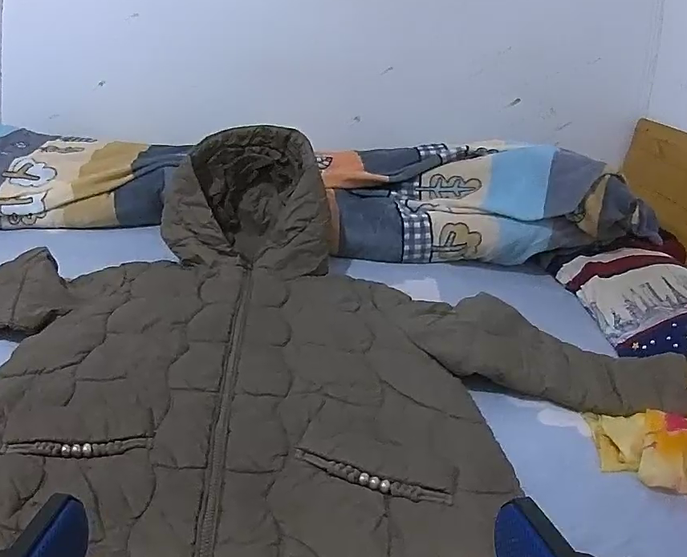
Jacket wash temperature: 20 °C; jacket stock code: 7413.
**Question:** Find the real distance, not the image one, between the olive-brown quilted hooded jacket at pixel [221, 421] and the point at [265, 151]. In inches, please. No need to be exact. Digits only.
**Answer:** 22

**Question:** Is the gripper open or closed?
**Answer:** The gripper is open.

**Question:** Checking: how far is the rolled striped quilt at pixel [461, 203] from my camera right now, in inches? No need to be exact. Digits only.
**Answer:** 37

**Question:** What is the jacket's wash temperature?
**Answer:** The jacket's wash temperature is 20 °C.

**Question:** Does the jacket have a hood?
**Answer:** Yes, the jacket has a hood.

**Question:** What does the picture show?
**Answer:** An olive-brown quilted hooded jacket is spread out on a light blue bed, with a rolled patterned blanket behind it against the wall.

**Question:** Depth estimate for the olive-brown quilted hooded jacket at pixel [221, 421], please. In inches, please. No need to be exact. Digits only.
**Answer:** 15

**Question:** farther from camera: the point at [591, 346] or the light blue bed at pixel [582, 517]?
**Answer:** point at [591, 346]

